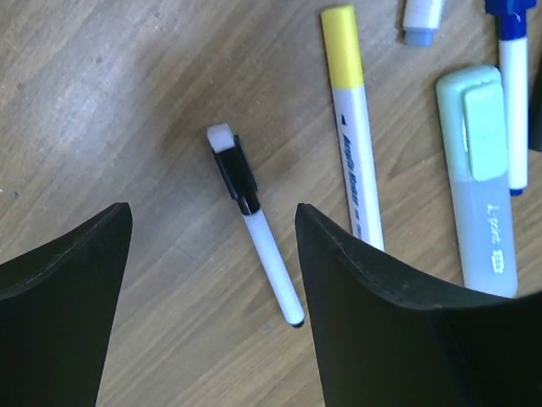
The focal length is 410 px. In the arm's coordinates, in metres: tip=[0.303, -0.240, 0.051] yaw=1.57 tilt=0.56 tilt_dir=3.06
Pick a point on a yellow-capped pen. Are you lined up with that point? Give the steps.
Yellow-capped pen: at (339, 27)
Going straight down, the gripper lands at: (211, 178)
Offset right in the picture: about 0.049 m
Offset up in the picture: about 0.064 m
Picture right, in the arm's axes = (cos(yaw), sin(yaw)) = (cos(1.57), sin(1.57)) = (0.001, 1.000)
Picture up, in the arm's axes = (-sin(yaw), cos(yaw)) = (-1.000, 0.001)
Move = offset right * picture right + offset up * picture up = 0.049 * (0.001, 1.000) + 0.064 * (-1.000, 0.001) = (-0.064, 0.049) m
Target = tip + move = (0.303, -0.240) + (-0.064, 0.049) = (0.239, -0.191) m
Distance to move = sqrt((-0.064)^2 + 0.049^2) = 0.081 m
Lined up (within 0.02 m)? 0.081 >= 0.02, so no
